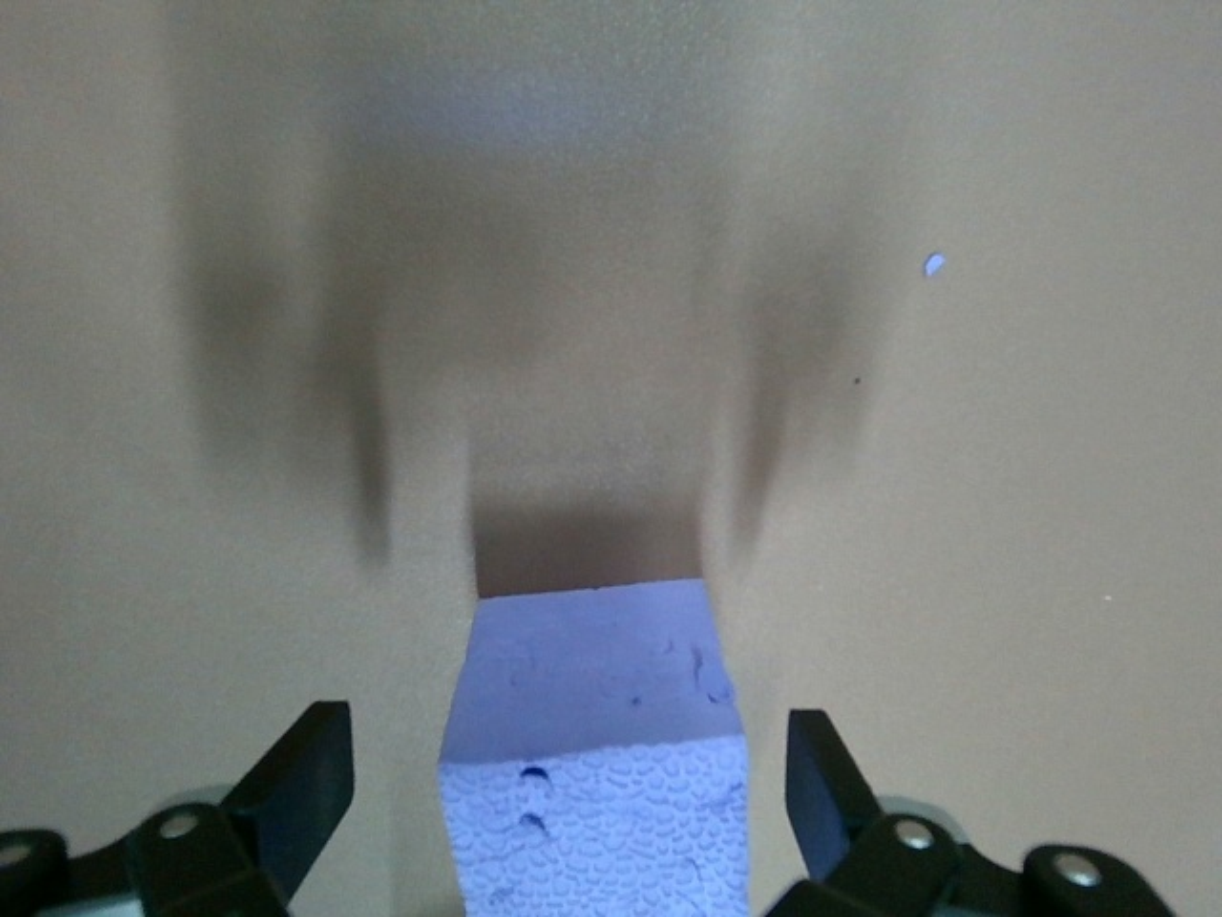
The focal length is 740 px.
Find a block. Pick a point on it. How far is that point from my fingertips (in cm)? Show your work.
Where the fingertips would meet: pixel (570, 746), depth ≈ 16.4 cm
Block: pixel (592, 772), depth ≈ 13.2 cm
Forward = object depth - fingertip depth = 13.2 - 16.4 = -3.2 cm
Right of the fingertips ≈ 0.6 cm
Down from the fingertips ≈ -0.8 cm
Total distance = √(forward² + right² + down²) = √((-3.2)² + 0.6² + (-0.8)²) = 3.4 cm
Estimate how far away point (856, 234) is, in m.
0.166
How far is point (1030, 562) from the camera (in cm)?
19.9
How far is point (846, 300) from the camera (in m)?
0.171
